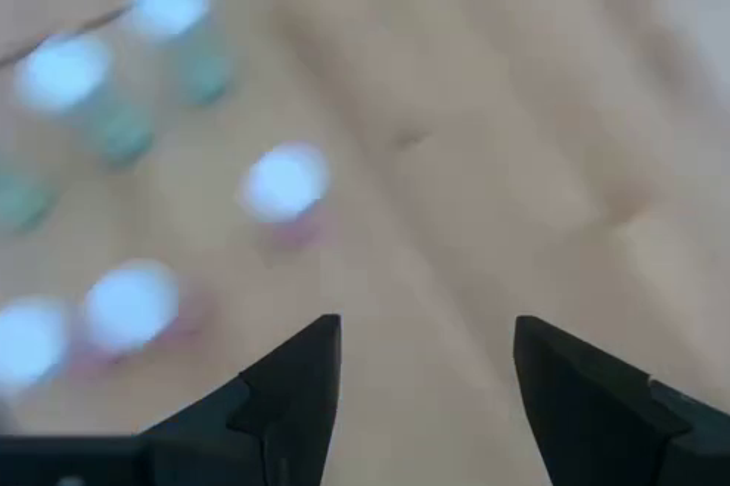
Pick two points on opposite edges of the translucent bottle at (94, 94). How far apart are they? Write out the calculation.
Actual span ≈ 6.4 cm
Endpoints: (33, 52), (153, 135)
Span in the image = √((153 - 33)² + (135 - 52)²) = 146 px
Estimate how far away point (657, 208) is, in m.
0.314
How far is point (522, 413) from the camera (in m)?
0.234
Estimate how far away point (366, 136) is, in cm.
29.8
